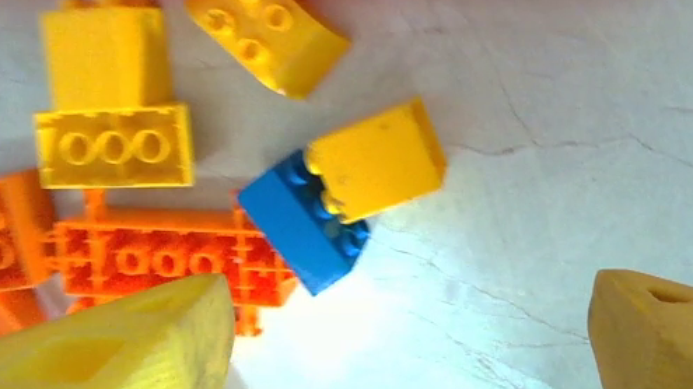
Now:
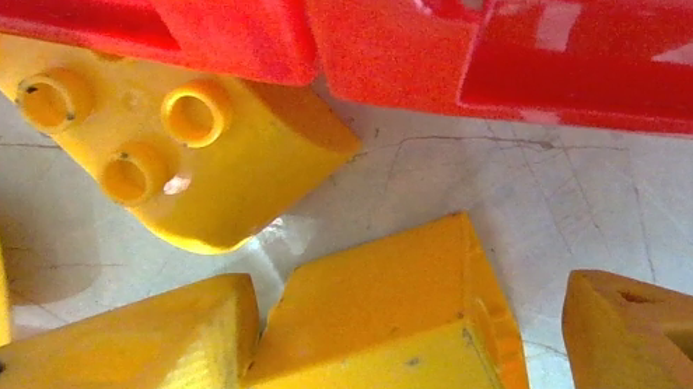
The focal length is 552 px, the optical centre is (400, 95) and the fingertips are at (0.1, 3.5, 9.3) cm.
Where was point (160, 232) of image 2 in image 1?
[264, 78]
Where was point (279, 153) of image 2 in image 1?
[315, 36]
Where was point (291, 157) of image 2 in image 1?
[320, 38]
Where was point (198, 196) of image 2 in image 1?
[280, 57]
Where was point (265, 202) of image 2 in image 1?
[309, 63]
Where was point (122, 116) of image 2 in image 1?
[248, 22]
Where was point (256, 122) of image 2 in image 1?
[304, 20]
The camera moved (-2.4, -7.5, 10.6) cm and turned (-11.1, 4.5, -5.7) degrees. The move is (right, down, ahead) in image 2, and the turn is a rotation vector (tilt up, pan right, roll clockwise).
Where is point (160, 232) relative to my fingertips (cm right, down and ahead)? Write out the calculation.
Same point in image 1: (264, 78)
Lens distortion: small
Without the rotation = (264, 78) rotated by (11.1, -4.5, 5.7) degrees = (220, -49)
Shift in y = -49 - 232 = -281 px
Pixels from centre = -49 - 95 = -144 px
Depth = (focal length · move down - pixels from centre · move ahead) / shift = (552 · (-7.5) - (-144) · 10.6) / (-281) = (-4140 - (-1526.4)) / (-281) = -2613.6 / (-281) = 9.3 cm
Right of the camera = (x - centre x) · depth / focal length = (160 - 400) · 9.3 / 552 = -4.0 cm
Down from the camera = (y - centre y) · depth / focal length = (232 - 95) · 9.3 / 552 = 2.3 cm
Offset = (right, down, depth) - fingertips = (-4.0, 2.3, 9.3) - (0.1, 3.5, 9.3) = (-4.1, -1.2, 0.0) cm
Between the fingers? maybe
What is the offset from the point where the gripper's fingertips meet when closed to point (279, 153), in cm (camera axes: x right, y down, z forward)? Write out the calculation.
Same point in image 1: (315, 36)
Lens distortion: small
Without the rotation = (315, 36) rotated by (11.1, -4.5, 5.7) degrees = (277, -89)
Shift in y = -89 - 153 = -242 px
Pixels from centre = -89 - 95 = -184 px
Depth = (focal length · move down - pixels from centre · move ahead) / shift = (552 · (-7.5) - (-184) · 10.6) / (-242) = (-4140 - (-1950.4)) / (-242) = -2189.6 / (-242) = 9.0 cm
Right of the camera = (x - centre x) · depth / focal length = (279 - 400) · 9.0 / 552 = -2.0 cm
Down from the camera = (y - centre y) · depth / focal length = (153 - 95) · 9.0 / 552 = 0.9 cm
Offset = (right, down, depth) - fingertips = (-2.0, 0.9, 9.0) - (0.1, 3.5, 9.3) = (-2.1, -2.6, -0.3) cm
Between the fingers? no
